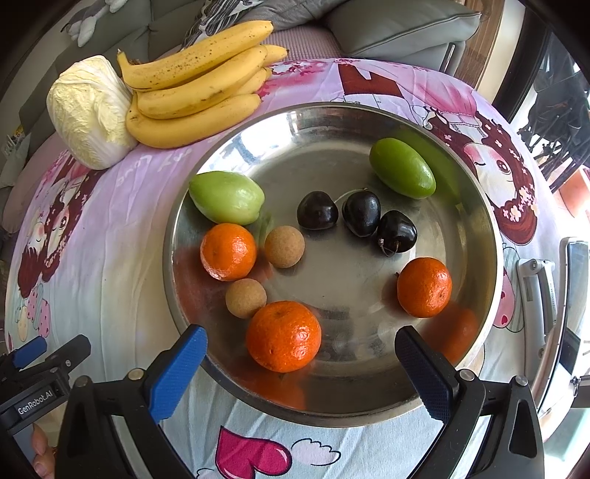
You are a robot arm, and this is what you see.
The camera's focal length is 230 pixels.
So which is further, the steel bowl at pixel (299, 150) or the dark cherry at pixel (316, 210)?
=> steel bowl
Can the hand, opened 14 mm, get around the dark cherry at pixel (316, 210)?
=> no
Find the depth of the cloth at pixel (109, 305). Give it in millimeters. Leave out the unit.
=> 154
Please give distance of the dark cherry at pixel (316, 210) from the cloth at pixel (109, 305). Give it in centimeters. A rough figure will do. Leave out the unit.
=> 20
